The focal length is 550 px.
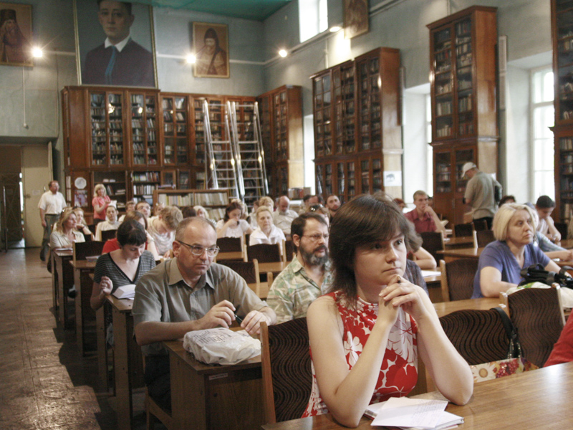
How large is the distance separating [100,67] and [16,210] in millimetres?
5242

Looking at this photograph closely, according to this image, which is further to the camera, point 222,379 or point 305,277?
point 305,277

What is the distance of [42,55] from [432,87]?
36.0 feet

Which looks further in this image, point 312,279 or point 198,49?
point 198,49

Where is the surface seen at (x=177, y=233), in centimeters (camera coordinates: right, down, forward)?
(-55, 9, 279)

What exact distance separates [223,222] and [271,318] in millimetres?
5978

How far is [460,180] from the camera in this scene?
9.97m

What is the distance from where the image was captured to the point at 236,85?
17391 millimetres

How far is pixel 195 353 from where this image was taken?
2166 millimetres

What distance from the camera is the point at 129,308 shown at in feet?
10.1

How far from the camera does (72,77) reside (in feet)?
52.0

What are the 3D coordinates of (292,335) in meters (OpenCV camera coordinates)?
(0.02, 0.43, 1.98)

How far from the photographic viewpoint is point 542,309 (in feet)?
8.07

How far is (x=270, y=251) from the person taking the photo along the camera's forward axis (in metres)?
5.45

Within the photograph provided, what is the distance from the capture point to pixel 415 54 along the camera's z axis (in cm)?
1146

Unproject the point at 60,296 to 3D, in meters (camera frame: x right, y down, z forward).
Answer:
(-2.57, 0.93, 6.32)

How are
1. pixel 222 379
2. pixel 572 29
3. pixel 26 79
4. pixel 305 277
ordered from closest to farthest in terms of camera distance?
pixel 222 379 → pixel 305 277 → pixel 572 29 → pixel 26 79

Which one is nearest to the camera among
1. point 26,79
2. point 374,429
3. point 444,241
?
point 374,429

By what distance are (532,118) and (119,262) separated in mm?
8207

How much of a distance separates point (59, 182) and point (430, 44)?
11.2 m

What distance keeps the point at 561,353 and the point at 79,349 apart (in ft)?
14.5

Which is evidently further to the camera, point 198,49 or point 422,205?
point 198,49

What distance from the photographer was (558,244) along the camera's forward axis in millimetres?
6035
